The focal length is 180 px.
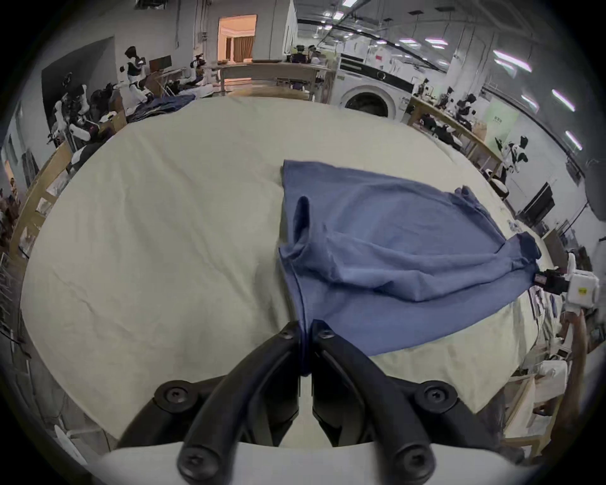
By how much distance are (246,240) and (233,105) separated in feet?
2.176

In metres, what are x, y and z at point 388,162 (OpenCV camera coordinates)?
(0.223, -0.210, 0.408)

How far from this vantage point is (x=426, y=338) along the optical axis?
0.512 feet

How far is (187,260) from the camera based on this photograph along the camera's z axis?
19.0 centimetres

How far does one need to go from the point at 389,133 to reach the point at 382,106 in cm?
79.8

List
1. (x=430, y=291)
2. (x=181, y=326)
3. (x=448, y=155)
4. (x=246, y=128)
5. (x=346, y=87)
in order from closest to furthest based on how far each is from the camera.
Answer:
(x=181, y=326) → (x=430, y=291) → (x=246, y=128) → (x=448, y=155) → (x=346, y=87)

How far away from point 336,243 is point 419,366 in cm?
18.7

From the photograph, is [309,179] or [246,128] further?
[246,128]

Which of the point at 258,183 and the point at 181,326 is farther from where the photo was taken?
the point at 258,183

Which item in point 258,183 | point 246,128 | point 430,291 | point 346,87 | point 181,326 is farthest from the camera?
point 346,87

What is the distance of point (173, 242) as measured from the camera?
19.8 cm

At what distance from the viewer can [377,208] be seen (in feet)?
0.815

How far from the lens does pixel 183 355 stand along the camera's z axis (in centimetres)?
13.4

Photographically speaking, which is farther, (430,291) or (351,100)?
(351,100)

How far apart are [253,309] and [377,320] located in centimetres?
12.7

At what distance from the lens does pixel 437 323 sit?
164mm

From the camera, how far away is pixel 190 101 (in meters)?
0.583

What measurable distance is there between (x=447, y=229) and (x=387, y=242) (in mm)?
163

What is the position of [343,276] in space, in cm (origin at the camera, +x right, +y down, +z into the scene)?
(3.8, 3.2, 16.8)

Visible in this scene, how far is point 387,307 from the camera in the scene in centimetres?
17.1

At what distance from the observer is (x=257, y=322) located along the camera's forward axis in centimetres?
16.9

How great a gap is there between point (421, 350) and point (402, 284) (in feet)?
0.295

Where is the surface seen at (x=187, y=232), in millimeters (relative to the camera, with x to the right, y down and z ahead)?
(-155, -14, 210)
